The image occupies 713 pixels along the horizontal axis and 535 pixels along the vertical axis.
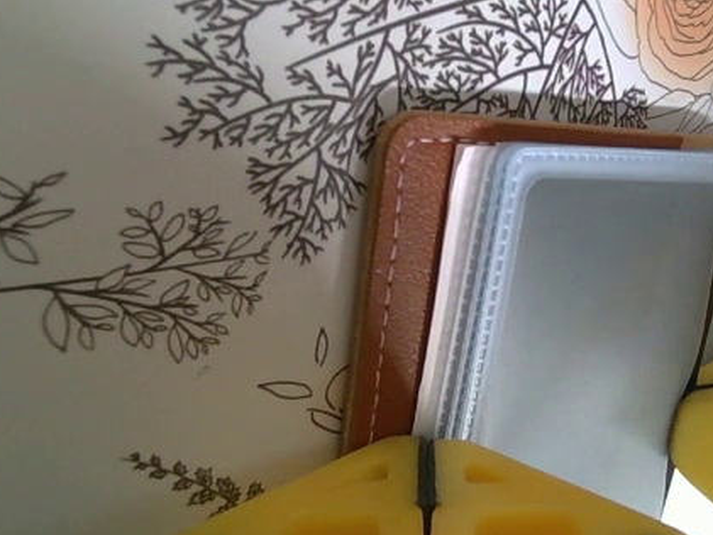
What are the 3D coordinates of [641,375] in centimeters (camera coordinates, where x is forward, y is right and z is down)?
(11.3, 5.0, 1.9)

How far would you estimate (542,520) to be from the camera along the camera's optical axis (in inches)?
2.74

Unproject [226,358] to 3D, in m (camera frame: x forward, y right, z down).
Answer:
(0.079, -0.015, 0.010)

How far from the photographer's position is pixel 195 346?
0.251 feet

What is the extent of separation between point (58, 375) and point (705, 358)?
115 mm

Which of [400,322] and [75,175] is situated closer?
[75,175]

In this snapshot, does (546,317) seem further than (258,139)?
Yes

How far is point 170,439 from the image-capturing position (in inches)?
3.09

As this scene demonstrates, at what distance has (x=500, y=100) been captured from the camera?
0.09m

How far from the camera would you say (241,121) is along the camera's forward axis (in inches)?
2.79

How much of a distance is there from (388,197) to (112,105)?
32 mm

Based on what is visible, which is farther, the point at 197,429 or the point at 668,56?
the point at 668,56

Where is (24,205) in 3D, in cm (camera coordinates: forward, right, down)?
(6.3, -3.0, -0.6)

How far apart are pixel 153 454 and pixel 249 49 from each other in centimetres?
4.6

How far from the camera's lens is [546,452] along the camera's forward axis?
10.7cm

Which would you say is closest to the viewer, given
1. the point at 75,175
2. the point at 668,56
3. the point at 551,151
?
the point at 75,175

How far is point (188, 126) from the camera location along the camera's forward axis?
6.8 centimetres

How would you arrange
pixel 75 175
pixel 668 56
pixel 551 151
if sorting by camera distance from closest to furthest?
pixel 75 175
pixel 551 151
pixel 668 56

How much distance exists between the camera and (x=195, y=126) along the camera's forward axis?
0.07 m

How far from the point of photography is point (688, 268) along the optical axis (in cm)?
11.2

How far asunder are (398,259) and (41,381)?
0.04 m
